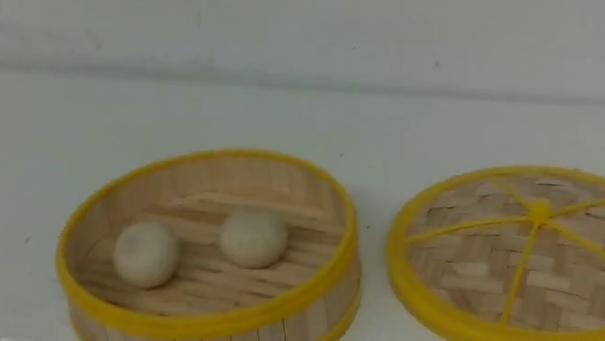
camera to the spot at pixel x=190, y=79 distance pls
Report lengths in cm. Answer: 99.1 cm
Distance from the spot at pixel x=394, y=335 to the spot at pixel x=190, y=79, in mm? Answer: 508 mm
